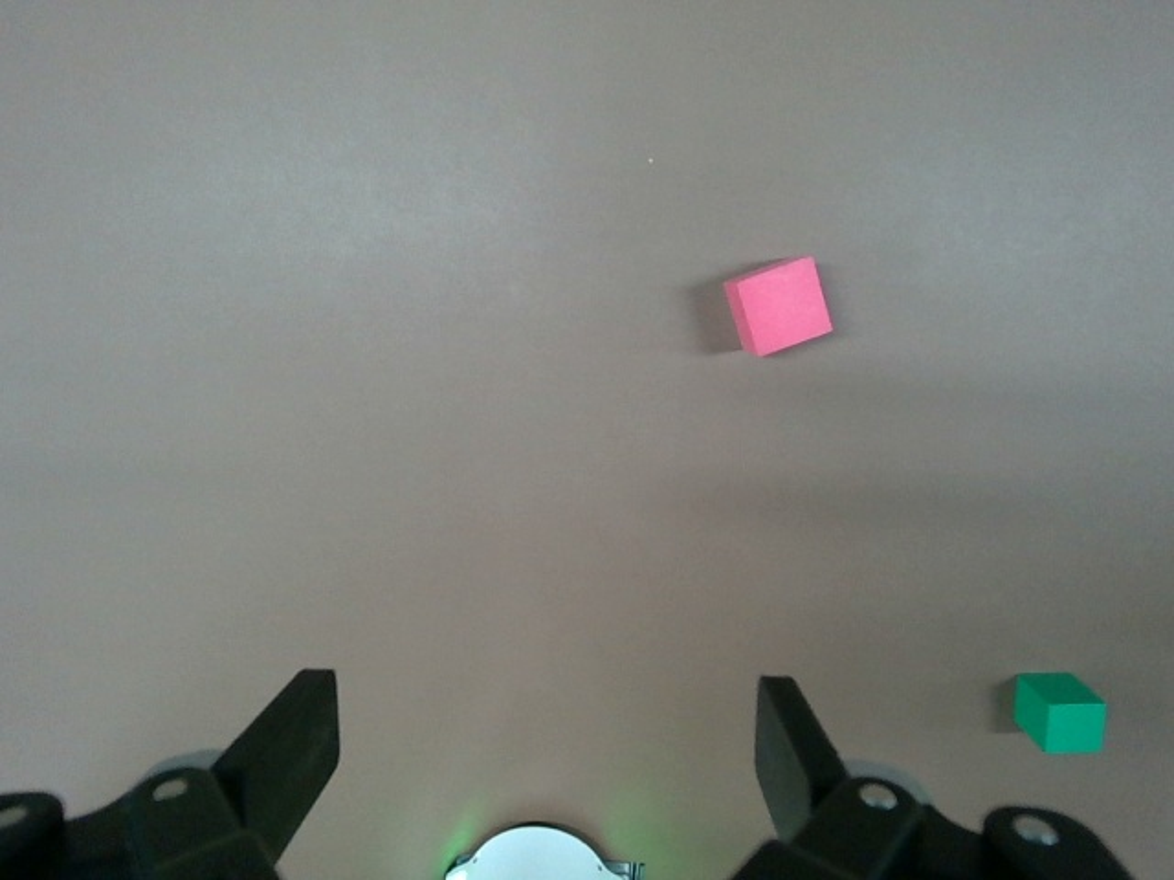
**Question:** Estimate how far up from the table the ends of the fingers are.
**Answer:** Roughly 461 mm.

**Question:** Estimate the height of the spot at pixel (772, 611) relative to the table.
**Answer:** Roughly 0 mm.

